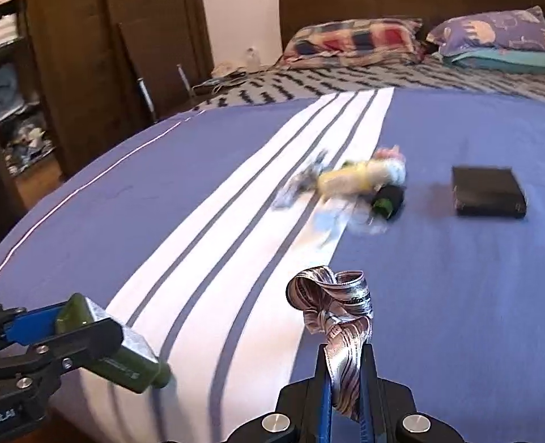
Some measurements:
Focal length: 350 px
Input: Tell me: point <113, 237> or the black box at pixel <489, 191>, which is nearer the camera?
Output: The black box at pixel <489, 191> sits closer.
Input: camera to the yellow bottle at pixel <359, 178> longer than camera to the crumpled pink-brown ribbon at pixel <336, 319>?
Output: Yes.
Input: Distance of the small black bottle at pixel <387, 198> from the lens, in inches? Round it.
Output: Depth: 13 in.
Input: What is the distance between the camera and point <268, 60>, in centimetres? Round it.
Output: It's about 204 cm away.
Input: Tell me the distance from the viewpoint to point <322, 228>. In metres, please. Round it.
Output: Around 0.33 m.
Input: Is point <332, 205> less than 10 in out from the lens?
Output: No.
